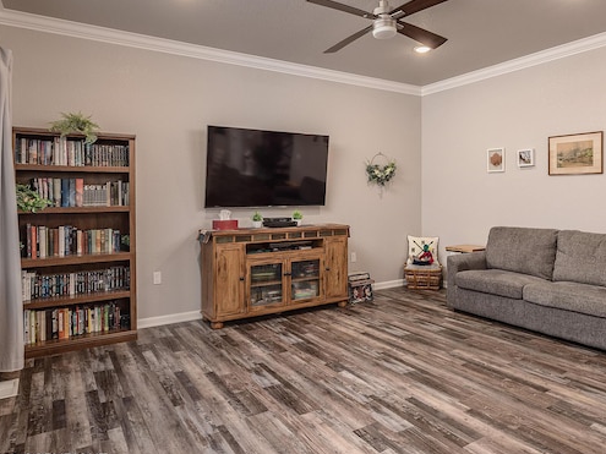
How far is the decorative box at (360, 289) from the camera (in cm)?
532.8
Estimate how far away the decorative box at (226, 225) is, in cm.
448.8
